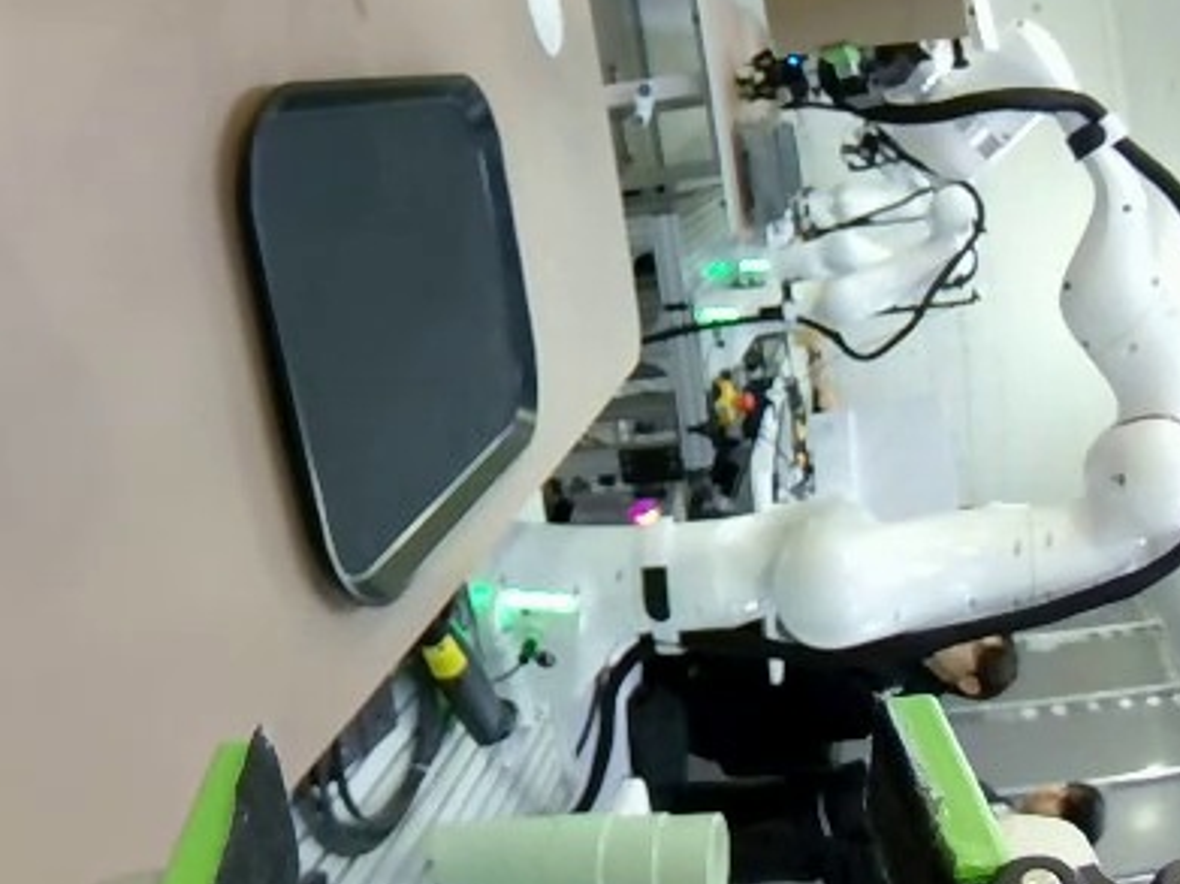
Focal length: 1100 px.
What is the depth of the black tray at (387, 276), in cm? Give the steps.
Actual span ≈ 26.2 cm
Edges: (353, 83), (434, 544)
Apparent span = √((434 − 353)² + (544 − 83)²) = 468 px
Distance = focal length × actual span / apparent span = 1100 × 26.2 / 468 = 61.6 cm
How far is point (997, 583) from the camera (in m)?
0.921
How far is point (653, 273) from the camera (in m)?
2.672
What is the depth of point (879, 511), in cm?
248.7
